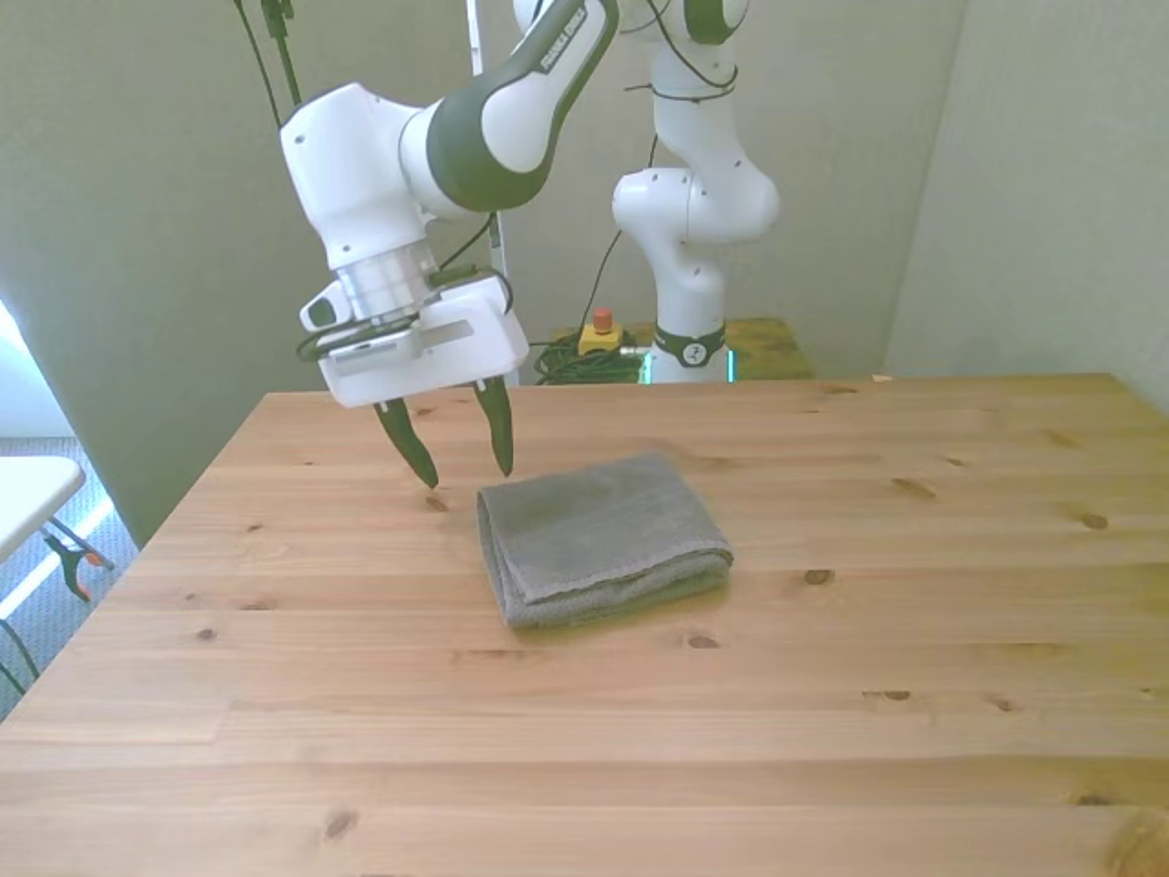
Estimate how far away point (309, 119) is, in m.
0.55
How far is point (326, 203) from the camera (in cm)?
56.7
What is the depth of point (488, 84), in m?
0.54
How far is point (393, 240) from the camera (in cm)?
58.6
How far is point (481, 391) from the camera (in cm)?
64.1
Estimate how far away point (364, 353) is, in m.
0.66
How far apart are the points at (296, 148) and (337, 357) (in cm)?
18.4
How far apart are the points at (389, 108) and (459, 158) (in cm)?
11.0
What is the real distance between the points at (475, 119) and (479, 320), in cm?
15.4
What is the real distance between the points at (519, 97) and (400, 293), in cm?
18.0
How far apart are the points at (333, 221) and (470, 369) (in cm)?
16.1
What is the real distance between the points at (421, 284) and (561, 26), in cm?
24.1
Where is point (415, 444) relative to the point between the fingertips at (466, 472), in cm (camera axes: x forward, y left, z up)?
-0.3, 4.9, 2.7
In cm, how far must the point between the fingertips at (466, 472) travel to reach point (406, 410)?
8.3
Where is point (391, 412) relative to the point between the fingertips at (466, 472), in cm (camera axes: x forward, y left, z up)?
-1.9, 6.8, 5.8
